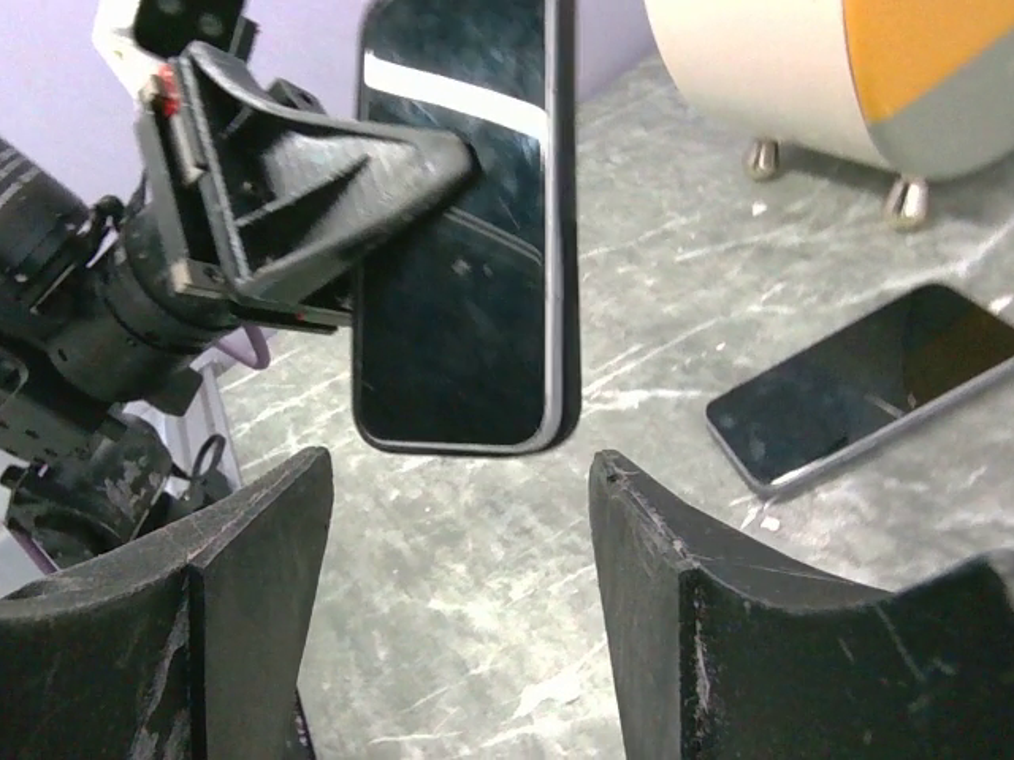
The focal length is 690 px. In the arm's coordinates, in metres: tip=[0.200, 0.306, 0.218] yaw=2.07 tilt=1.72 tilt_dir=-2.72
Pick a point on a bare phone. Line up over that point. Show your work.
Bare phone: pixel (930, 347)
Where the gripper would land: below the picture
Error right in the picture ≈ 0.159 m
Error up in the picture ≈ 0.172 m
Picture right, in the arm's axes = (cos(yaw), sin(yaw)) = (cos(2.07), sin(2.07)) = (-0.479, 0.878)
Picture up, in the arm's axes = (-sin(yaw), cos(yaw)) = (-0.878, -0.479)
Move = error right × picture right + error up × picture up = 0.159 × (-0.479, 0.878) + 0.172 × (-0.878, -0.479) = (-0.227, 0.057) m
Goal = tip + move = (0.200, 0.306) + (-0.227, 0.057) = (-0.027, 0.363) m
Distance to move = √((-0.227)² + 0.057²) = 0.234 m
Lined up before moving (within 0.02 m)? 0.234 ≥ 0.02, so no
